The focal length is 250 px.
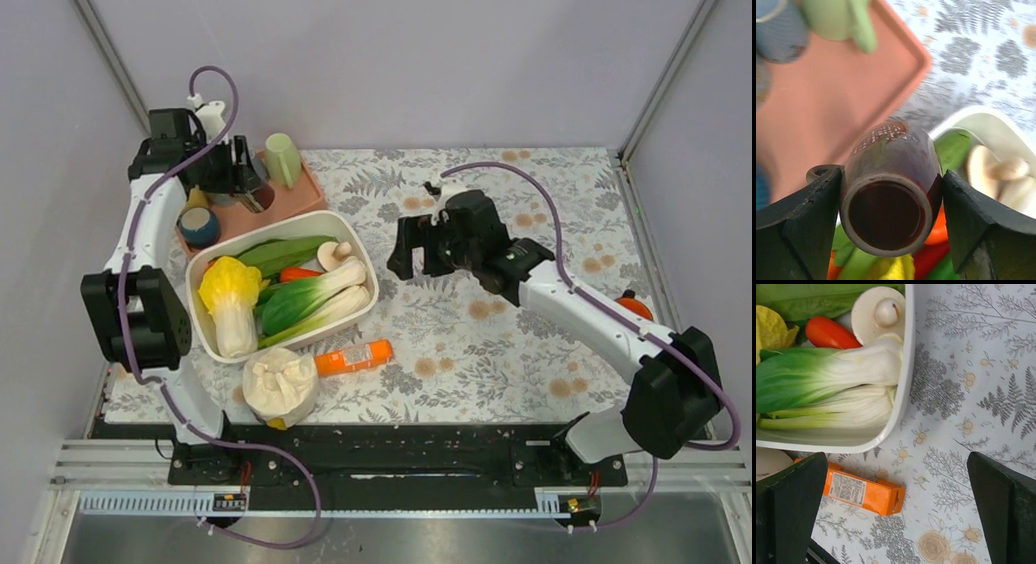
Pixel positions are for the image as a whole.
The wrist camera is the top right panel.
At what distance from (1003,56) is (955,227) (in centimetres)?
36.1

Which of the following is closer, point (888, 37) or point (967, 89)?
point (888, 37)

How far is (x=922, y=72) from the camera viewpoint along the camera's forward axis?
1.061ft

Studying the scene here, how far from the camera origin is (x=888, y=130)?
0.148m

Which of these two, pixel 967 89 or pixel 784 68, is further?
pixel 967 89

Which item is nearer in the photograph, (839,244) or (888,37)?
(839,244)

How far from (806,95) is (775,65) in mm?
52

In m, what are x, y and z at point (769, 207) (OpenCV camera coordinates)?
(-0.045, 0.024, 0.089)

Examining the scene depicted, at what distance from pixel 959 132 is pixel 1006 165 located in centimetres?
7.4

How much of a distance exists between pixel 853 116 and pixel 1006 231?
0.279 metres

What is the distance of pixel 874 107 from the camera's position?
0.329 m

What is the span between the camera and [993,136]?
1.111ft

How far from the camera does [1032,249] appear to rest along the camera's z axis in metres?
0.051

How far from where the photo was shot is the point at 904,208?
4.37 inches

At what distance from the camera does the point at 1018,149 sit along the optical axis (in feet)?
1.062

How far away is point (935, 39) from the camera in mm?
370

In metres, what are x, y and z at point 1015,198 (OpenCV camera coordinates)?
(0.155, 0.076, 0.323)
